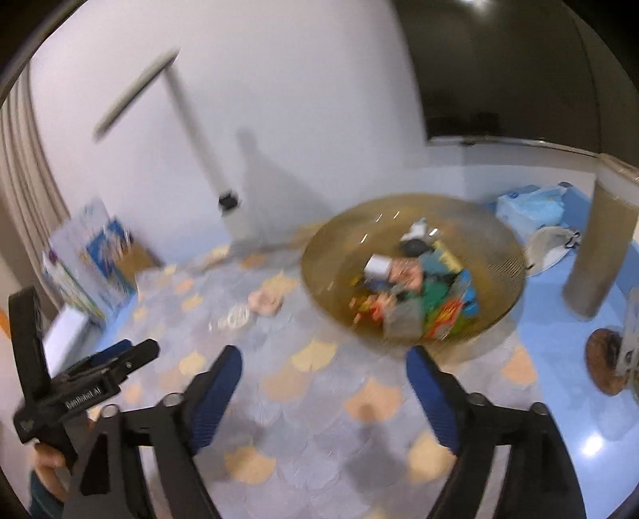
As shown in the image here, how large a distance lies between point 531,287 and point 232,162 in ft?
1.734

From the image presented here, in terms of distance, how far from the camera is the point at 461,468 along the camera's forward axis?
0.137ft

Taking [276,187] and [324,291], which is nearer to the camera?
[324,291]

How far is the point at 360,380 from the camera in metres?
0.236

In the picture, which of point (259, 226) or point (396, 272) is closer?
point (396, 272)

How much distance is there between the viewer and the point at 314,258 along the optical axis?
312 millimetres

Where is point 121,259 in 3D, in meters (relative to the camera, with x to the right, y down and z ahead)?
(-0.533, -0.051, 0.495)

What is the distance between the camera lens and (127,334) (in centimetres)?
42.0

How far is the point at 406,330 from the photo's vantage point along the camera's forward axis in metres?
0.218

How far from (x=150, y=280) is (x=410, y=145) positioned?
0.655 metres

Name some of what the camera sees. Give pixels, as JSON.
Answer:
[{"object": "mesh bowl", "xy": [496, 273]}, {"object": "brown post", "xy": [599, 248]}]

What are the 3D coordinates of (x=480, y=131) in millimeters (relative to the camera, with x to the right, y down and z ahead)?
(219, -203, 239)

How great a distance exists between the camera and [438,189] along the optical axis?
400 millimetres

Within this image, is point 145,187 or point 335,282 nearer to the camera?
point 335,282

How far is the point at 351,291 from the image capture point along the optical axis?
0.307 m

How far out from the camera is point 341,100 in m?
0.303

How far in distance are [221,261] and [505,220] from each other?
53.2cm

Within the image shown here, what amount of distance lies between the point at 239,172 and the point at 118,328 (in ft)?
1.578
